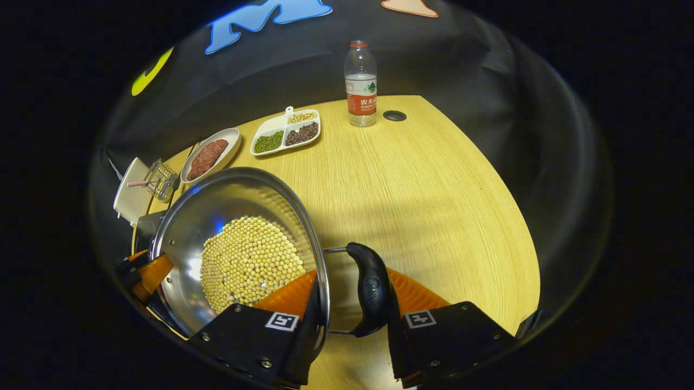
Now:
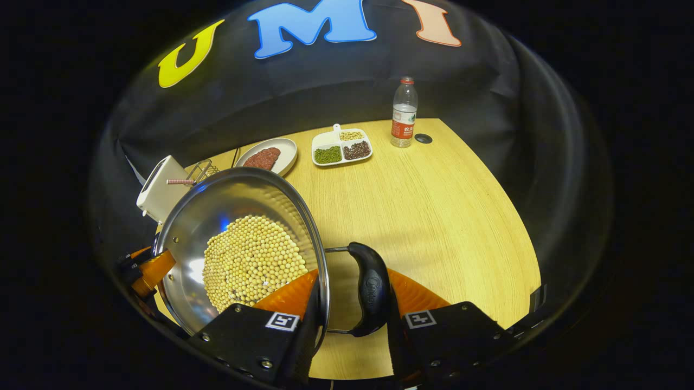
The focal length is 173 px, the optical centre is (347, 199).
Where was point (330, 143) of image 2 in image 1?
[275, 129]
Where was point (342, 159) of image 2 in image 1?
[281, 145]
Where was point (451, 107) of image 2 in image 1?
[434, 81]
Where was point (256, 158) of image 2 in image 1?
[202, 152]
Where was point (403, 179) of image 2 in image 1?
[353, 166]
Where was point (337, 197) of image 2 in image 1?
hidden
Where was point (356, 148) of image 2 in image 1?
[303, 131]
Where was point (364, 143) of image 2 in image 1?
[314, 124]
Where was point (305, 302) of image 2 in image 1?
on the gripper
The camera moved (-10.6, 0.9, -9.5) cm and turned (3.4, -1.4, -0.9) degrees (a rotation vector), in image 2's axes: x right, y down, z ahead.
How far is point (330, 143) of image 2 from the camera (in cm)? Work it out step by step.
Match in image 1: (275, 129)
Lens distortion: too large to triangulate
Depth: about 45.8 cm
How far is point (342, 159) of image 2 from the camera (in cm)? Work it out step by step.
Match in image 1: (281, 145)
Lens distortion: too large to triangulate
Depth: about 41.3 cm
